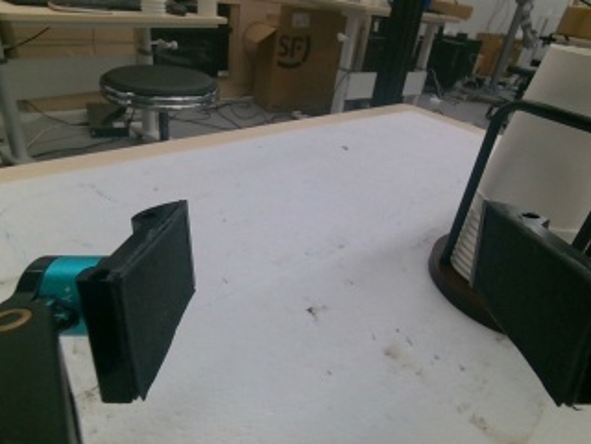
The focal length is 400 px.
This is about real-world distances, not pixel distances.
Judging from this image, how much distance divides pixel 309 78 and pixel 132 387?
2.775 meters

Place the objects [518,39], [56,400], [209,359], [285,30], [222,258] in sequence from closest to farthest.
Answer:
[56,400] < [209,359] < [222,258] < [285,30] < [518,39]

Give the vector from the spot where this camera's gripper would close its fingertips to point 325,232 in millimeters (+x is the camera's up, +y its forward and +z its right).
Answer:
(-1, 202, 14)

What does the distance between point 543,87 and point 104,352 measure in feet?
0.791

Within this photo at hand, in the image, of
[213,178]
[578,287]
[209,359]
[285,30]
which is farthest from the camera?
[285,30]

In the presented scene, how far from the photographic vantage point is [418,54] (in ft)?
8.794

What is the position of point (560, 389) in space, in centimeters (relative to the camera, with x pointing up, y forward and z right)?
(-3.0, 7.2, 4.8)

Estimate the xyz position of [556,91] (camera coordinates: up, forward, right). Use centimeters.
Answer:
(6.8, 20.8, 13.7)

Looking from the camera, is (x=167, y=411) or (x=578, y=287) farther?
(x=167, y=411)

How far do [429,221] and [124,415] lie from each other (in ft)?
0.910

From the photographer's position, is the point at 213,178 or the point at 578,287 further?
the point at 213,178

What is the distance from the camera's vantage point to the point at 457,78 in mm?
3472

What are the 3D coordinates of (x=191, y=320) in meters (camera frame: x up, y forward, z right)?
(-0.054, 0.221, -0.057)

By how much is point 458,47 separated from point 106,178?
365.3 cm

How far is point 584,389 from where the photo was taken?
0.227 feet

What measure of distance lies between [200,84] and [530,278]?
115.5 centimetres

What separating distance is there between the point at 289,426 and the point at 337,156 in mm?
329

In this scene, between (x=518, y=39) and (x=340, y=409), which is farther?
(x=518, y=39)

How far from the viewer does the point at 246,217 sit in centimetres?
32.0

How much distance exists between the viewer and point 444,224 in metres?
0.350

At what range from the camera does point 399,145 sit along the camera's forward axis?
0.518 metres

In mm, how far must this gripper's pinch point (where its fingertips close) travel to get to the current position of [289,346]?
117

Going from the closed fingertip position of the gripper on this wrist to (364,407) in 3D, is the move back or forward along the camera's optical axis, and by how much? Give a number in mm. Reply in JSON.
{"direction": "forward", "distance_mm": 74}

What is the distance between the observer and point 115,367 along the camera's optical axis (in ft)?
0.225

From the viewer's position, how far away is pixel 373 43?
97.55 inches

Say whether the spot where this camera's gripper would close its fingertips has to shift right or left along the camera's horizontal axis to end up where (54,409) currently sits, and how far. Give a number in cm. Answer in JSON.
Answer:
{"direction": "left", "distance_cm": 3.8}

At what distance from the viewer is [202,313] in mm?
226
